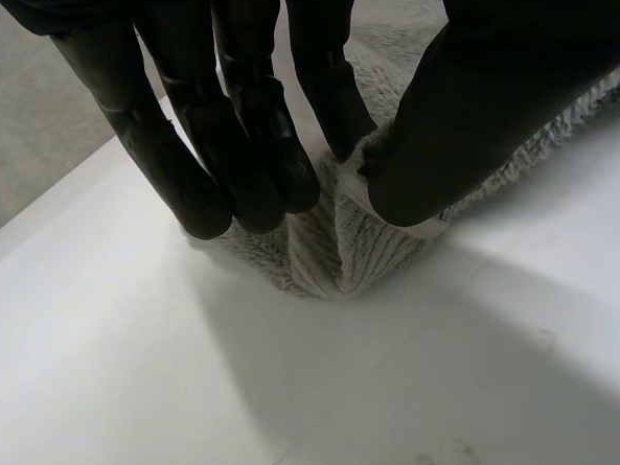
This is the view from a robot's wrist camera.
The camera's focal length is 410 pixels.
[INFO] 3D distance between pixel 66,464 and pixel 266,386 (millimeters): 91
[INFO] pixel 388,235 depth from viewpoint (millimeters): 130
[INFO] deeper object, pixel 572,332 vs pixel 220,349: pixel 220,349
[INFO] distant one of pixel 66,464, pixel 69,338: pixel 69,338
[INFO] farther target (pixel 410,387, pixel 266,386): pixel 266,386
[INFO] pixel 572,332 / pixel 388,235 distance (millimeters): 55
